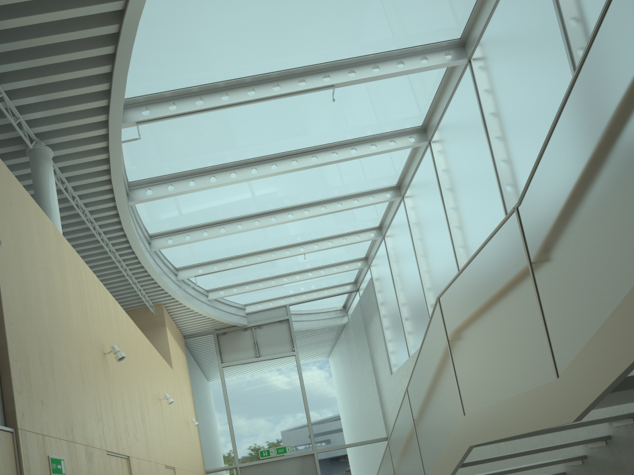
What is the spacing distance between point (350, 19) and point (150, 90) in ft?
7.43

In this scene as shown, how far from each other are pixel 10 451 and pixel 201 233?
23.1 feet

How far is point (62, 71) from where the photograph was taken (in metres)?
5.73

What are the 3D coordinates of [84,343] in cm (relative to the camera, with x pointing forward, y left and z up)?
(551, 226, -100)

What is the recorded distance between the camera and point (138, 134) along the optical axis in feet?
22.9

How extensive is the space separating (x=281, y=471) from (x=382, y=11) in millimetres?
10350

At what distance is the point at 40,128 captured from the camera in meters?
6.26

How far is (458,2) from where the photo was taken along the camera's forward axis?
282 inches

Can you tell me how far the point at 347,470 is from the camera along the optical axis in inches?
531

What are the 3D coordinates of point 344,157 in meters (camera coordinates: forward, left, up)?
(9.05, -0.40, 1.09)

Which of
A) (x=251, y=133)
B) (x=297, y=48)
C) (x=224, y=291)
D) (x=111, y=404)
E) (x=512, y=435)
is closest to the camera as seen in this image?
(x=512, y=435)

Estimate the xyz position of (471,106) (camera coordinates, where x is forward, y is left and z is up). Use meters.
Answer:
(7.76, -1.88, 1.52)

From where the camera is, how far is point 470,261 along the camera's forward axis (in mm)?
4068

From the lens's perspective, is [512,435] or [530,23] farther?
[530,23]

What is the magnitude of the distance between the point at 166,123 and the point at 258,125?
1.20m

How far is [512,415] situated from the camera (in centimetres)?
351

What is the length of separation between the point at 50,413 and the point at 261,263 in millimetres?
7999

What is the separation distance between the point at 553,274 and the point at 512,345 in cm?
66

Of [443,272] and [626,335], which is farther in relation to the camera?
[443,272]

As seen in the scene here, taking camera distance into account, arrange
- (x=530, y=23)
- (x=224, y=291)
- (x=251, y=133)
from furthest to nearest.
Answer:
(x=224, y=291) > (x=251, y=133) > (x=530, y=23)

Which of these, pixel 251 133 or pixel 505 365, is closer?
pixel 505 365

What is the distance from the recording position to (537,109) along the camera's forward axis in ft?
20.4

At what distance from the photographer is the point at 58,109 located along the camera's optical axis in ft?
20.0
